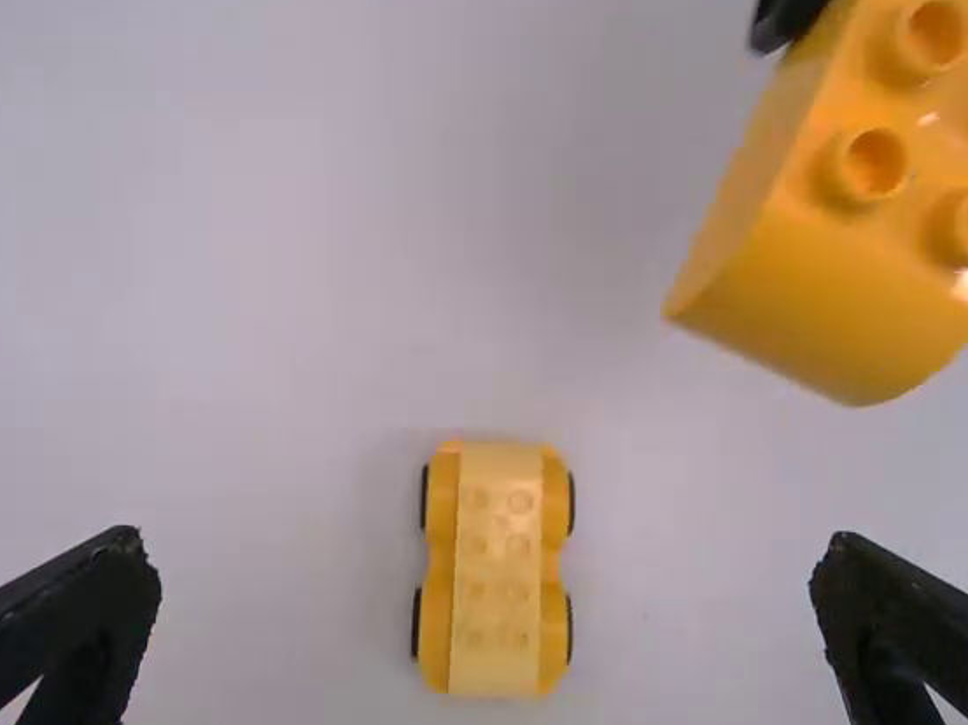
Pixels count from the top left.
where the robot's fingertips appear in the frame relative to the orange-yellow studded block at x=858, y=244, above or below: Below.
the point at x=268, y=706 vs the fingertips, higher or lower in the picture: Lower.
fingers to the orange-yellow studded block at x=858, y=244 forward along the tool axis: 0.5 centimeters.
